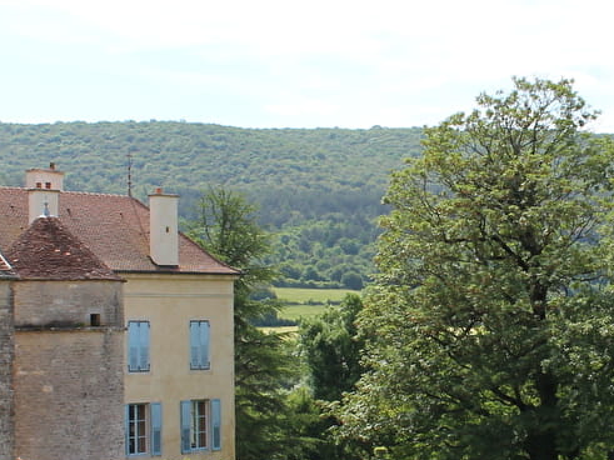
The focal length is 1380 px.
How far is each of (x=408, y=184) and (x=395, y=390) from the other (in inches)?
223

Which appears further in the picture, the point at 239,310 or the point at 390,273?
the point at 239,310

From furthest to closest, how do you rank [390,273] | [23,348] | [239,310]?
[239,310] → [390,273] → [23,348]

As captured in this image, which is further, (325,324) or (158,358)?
(325,324)

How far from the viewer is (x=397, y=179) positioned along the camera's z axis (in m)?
37.4

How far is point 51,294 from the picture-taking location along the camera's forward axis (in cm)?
3177

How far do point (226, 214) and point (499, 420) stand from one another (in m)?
24.7

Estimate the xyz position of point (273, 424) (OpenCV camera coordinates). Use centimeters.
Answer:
(-118, 722, 5224)

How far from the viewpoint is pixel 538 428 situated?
3415 centimetres

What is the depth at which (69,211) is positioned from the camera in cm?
4100

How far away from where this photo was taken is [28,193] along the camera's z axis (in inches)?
1541

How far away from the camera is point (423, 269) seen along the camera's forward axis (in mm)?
36070

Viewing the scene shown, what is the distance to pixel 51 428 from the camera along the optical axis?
3158cm

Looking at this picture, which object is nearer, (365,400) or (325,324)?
(365,400)

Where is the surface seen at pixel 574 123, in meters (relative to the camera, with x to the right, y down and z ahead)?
(7.12, -2.88, 36.48)

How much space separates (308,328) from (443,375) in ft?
99.5

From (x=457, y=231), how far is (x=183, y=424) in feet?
35.8

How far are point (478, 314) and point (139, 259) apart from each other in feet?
36.5

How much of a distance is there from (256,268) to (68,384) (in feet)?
81.1

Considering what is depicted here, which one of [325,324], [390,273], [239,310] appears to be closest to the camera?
[390,273]

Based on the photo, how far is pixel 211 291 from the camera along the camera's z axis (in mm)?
42172

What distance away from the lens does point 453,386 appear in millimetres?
35080

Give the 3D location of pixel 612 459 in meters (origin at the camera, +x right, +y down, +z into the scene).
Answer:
(7.70, 5.85, 34.35)
